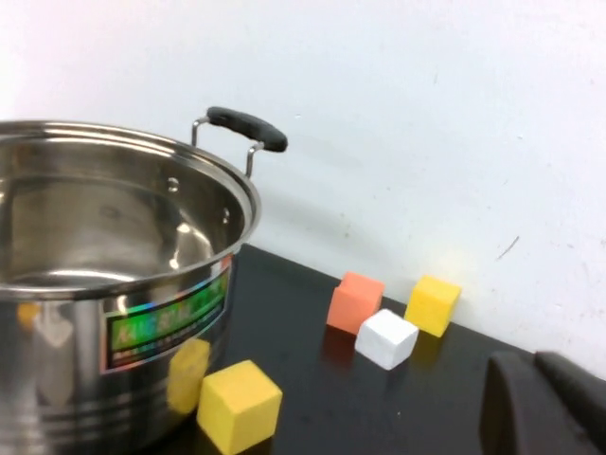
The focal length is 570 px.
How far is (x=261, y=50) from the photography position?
539 mm

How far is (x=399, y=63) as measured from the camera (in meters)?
0.488

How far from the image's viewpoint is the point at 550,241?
47.9 centimetres

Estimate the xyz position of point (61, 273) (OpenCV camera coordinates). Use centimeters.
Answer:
(-19.2, 2.7, 46.3)

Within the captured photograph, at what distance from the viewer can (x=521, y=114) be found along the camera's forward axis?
45.8 cm

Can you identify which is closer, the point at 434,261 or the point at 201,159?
the point at 201,159

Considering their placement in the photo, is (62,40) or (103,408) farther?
(62,40)

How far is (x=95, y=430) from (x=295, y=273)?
0.280 meters

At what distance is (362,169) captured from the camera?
0.532 meters

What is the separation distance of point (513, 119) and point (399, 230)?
13.8 cm

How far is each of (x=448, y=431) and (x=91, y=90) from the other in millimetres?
511

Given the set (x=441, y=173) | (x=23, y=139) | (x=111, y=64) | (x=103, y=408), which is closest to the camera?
(x=103, y=408)

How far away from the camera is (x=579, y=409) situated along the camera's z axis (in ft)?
0.310

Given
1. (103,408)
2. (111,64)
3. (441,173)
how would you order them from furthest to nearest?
(111,64) > (441,173) > (103,408)

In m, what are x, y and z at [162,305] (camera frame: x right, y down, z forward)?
(-0.071, 0.033, 0.292)

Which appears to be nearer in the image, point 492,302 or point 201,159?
point 201,159

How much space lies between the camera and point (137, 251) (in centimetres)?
46.9

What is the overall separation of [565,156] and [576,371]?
393 mm

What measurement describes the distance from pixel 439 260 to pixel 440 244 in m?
0.016

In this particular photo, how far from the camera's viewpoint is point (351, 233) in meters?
0.557

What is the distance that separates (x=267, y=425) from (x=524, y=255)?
26.8 centimetres

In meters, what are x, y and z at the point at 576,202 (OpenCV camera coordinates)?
(0.218, -0.030, 0.460)

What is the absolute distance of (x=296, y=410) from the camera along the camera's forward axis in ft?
1.295
